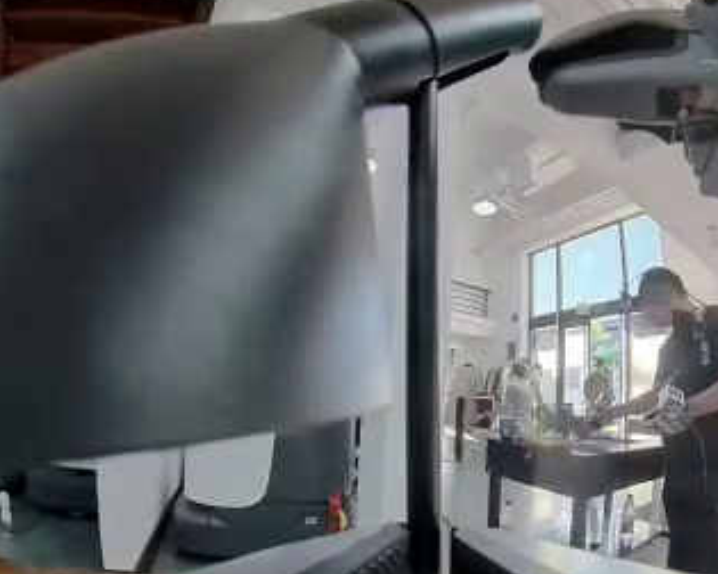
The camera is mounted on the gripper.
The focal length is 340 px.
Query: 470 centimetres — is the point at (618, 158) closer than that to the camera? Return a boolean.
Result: true
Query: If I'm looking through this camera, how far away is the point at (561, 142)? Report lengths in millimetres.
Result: 1887 millimetres.
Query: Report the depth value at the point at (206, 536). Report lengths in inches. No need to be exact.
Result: Roughly 42 inches.
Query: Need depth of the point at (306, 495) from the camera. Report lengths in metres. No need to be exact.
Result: Roughly 1.19 metres.
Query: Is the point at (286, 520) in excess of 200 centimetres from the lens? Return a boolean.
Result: false
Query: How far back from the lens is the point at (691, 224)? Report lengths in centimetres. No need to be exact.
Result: Roughly 239 centimetres.
